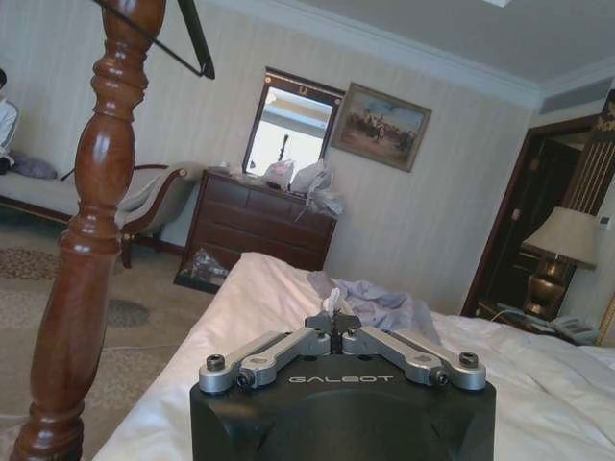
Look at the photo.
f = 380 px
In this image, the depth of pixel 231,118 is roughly 3.5 metres.
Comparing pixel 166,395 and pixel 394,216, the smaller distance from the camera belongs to pixel 166,395.
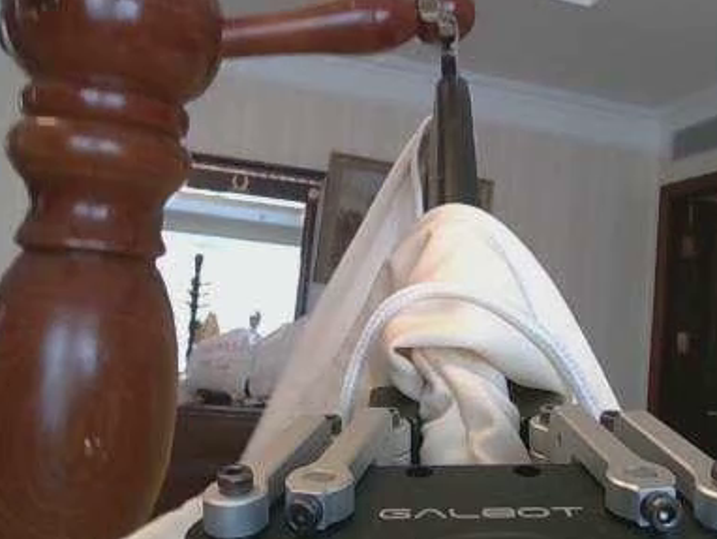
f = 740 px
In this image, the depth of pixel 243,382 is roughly 3.0 metres.
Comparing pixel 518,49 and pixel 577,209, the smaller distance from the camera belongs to pixel 518,49.
